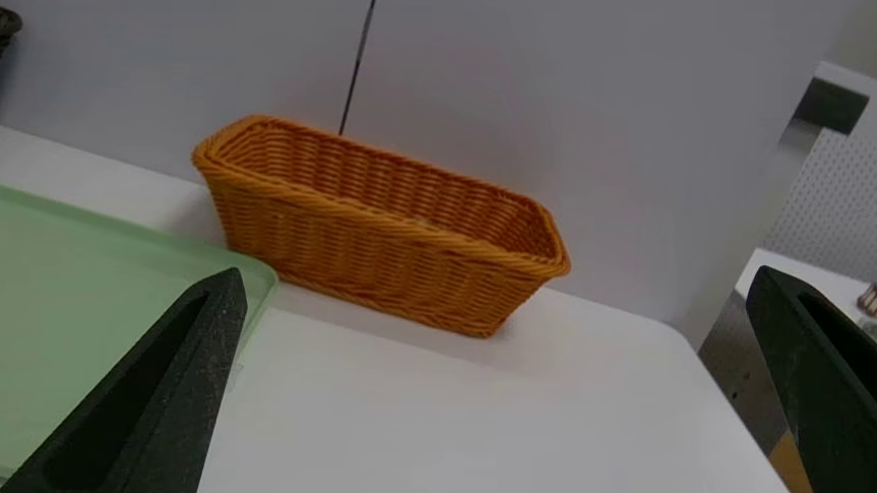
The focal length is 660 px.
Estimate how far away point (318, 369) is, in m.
0.430
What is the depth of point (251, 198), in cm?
46.8
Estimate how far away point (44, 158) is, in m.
0.589
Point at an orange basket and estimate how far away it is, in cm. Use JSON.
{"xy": [381, 243], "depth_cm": 48.4}
